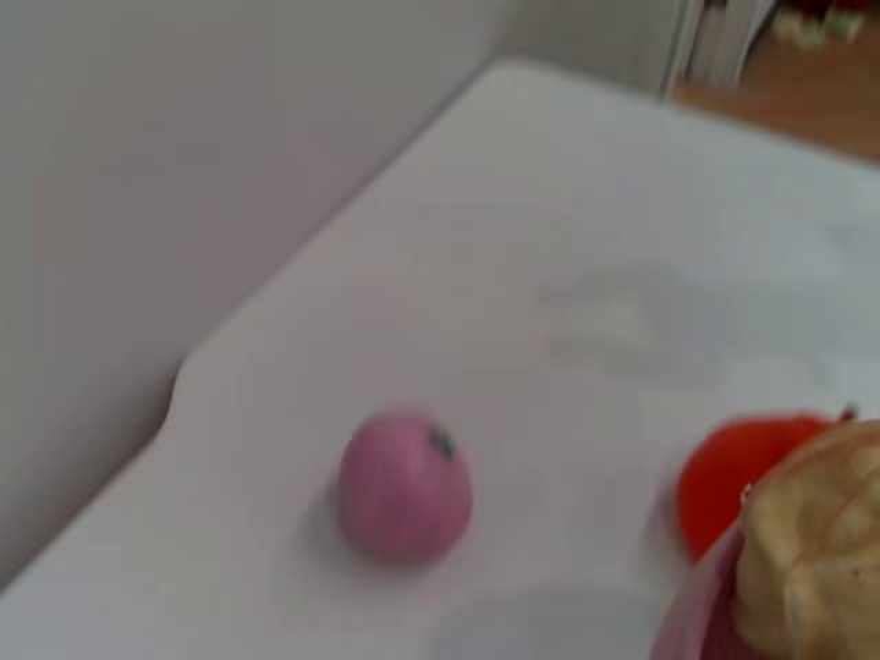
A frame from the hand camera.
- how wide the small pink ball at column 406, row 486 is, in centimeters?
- 6.1cm
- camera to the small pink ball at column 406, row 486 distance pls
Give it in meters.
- 0.354m
